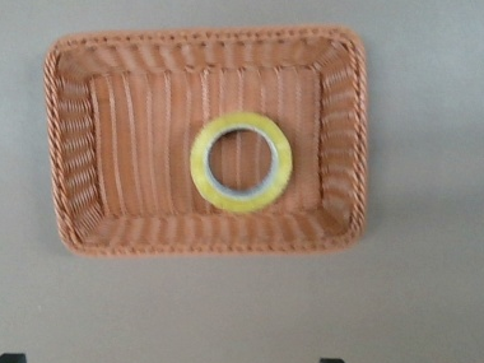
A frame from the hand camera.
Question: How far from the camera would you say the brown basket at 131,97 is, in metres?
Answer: 0.594 metres.

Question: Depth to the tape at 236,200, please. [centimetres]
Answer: 58.2 centimetres.

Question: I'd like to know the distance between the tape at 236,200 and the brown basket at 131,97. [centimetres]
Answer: 17.6 centimetres.

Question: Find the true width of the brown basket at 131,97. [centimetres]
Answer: 24.6 centimetres.

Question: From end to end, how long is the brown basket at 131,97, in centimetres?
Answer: 34.5 centimetres.

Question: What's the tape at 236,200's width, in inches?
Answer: 4.6 inches.

